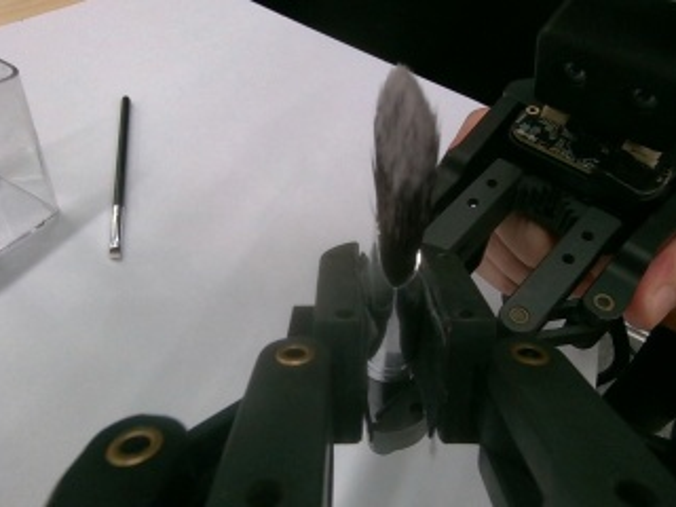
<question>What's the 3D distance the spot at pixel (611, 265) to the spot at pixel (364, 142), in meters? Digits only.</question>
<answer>0.267</answer>
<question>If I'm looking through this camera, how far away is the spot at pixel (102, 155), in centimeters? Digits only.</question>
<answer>29.3</answer>
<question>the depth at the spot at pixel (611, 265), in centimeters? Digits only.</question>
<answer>12.2</answer>
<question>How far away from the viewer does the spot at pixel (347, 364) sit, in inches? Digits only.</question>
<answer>3.0</answer>
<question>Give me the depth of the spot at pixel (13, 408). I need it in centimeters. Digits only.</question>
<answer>18.9</answer>
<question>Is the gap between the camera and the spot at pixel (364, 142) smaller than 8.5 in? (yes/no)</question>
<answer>No</answer>
